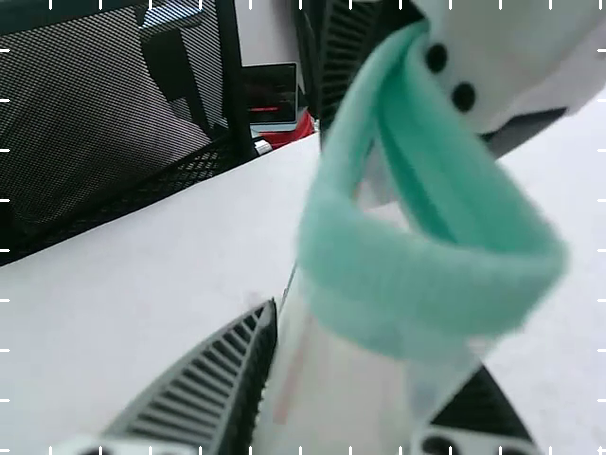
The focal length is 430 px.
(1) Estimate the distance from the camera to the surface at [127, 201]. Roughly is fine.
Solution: 0.74 meters
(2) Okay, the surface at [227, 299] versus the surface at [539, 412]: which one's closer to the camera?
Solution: The surface at [539, 412]
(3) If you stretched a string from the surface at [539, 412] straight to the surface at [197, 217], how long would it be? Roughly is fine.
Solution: 0.35 meters
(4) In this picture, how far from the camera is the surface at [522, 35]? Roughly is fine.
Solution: 0.07 meters
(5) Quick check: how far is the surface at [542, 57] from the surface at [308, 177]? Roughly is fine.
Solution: 0.42 meters
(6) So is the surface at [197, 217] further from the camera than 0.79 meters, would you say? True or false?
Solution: False
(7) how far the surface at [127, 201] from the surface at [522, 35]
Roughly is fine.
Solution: 0.75 meters
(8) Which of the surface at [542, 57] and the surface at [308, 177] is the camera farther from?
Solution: The surface at [308, 177]
